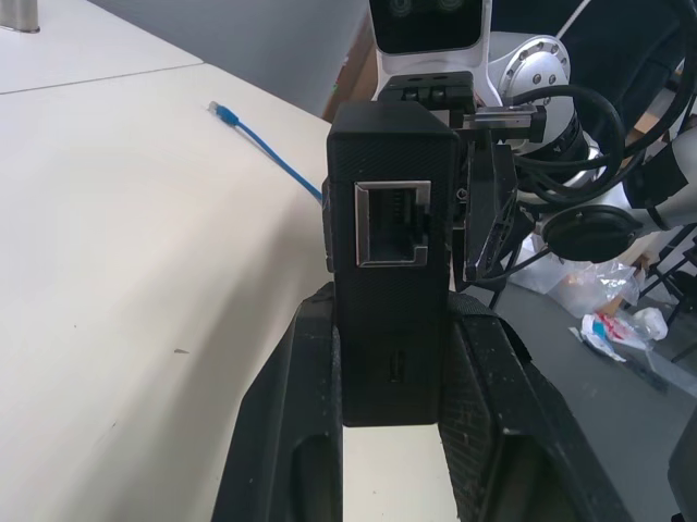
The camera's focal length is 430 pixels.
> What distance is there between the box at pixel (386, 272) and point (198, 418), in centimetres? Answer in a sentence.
The Euclidean distance from the box at pixel (386, 272) to point (198, 418) measures 14.9 centimetres.
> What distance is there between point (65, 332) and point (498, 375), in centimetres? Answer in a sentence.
The Euclidean distance from point (65, 332) to point (498, 375) measures 19.9 centimetres.
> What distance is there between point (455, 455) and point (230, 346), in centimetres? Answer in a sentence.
The Euclidean distance from point (455, 455) to point (230, 346) measures 17.4 centimetres.
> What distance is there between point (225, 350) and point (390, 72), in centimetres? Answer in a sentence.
The Euclidean distance from point (225, 350) to point (390, 72) measures 15.8 centimetres.
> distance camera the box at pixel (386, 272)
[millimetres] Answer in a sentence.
Seen from the camera, the box at pixel (386, 272) lies at a depth of 78 millimetres.
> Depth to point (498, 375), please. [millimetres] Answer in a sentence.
The camera sees point (498, 375) at a depth of 65 millimetres.
